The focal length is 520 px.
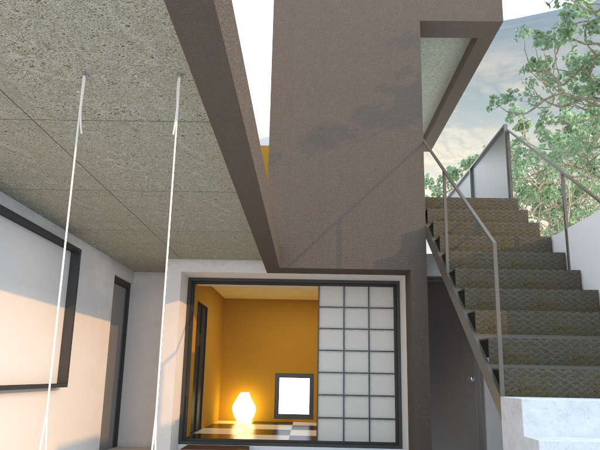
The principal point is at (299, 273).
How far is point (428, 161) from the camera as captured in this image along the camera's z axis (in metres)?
18.5

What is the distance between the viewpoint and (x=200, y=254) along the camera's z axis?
5700 millimetres

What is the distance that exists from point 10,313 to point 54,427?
1.33 metres

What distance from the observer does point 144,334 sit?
21.7 ft

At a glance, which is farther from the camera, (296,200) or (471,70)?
(471,70)

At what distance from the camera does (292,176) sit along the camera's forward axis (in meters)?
5.80

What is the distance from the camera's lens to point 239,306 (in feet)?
29.6

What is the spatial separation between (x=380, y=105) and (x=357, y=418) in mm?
3623

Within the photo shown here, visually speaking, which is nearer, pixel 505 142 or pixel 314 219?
pixel 314 219

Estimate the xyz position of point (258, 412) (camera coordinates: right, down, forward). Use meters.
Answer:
(-0.70, 2.32, 8.68)

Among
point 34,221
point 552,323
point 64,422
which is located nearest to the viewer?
point 552,323

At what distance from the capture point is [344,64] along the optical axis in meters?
6.06

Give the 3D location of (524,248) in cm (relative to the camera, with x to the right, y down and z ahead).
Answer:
(222, -25, 512)

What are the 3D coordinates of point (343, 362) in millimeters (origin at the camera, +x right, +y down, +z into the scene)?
(519, 1059, 6150)

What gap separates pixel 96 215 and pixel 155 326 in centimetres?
255

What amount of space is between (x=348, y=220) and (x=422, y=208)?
832 mm

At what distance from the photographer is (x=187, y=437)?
248 inches

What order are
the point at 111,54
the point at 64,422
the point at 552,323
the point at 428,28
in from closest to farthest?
the point at 111,54 → the point at 552,323 → the point at 64,422 → the point at 428,28

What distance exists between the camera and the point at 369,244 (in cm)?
564

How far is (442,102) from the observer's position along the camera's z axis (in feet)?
26.7

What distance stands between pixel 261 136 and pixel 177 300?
4.78m

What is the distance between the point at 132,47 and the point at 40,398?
342 centimetres
